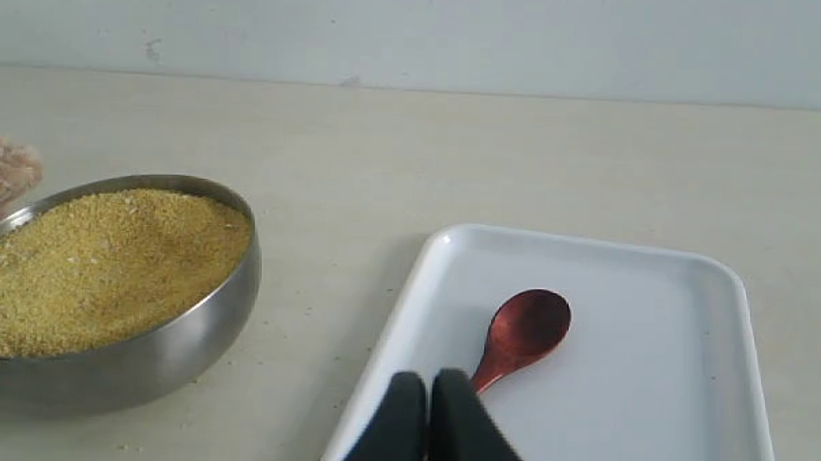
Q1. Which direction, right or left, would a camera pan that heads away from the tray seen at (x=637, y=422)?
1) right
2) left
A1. 2

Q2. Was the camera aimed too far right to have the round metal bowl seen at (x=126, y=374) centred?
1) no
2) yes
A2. 2

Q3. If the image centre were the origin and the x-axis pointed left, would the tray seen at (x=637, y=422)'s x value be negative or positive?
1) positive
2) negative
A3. 2

